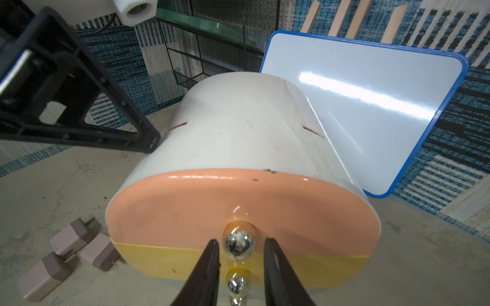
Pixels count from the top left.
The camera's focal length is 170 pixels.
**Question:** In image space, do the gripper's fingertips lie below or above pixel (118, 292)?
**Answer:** In the picture, the gripper's fingertips are above pixel (118, 292).

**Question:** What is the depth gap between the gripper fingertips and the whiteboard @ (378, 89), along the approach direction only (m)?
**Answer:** 0.224 m from the fingertips.

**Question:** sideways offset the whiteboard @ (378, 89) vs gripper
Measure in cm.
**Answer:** Close to 21.4 cm right.

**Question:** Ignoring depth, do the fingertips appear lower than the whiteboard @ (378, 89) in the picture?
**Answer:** Yes.

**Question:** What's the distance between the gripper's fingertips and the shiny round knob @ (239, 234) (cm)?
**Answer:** Estimated at 0.8 cm.

